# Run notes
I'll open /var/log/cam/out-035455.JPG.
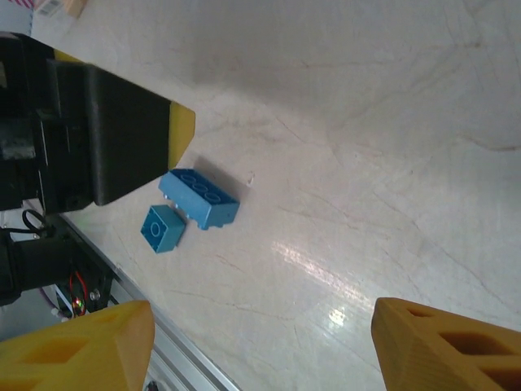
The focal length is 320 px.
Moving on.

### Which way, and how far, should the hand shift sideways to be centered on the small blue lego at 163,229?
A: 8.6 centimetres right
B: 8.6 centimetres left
B: 8.6 centimetres left

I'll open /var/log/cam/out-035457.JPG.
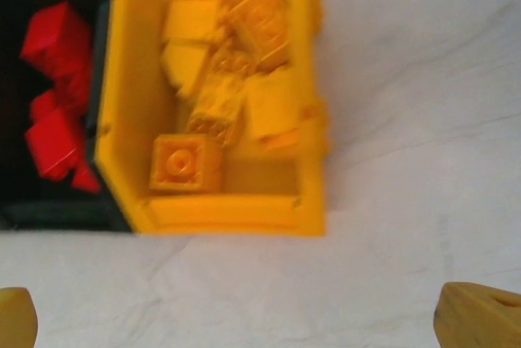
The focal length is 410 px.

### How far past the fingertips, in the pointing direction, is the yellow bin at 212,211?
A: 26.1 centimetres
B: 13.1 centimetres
B: 13.1 centimetres

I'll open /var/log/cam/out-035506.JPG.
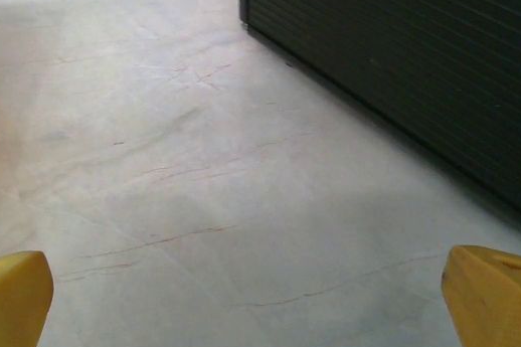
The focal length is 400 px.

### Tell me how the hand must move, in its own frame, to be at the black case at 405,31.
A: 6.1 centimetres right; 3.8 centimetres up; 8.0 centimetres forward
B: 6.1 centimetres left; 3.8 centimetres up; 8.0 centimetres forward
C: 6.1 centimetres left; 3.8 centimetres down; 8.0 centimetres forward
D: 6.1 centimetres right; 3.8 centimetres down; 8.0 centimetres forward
A: 6.1 centimetres right; 3.8 centimetres up; 8.0 centimetres forward

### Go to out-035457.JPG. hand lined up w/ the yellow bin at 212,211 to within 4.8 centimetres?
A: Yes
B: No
B: No

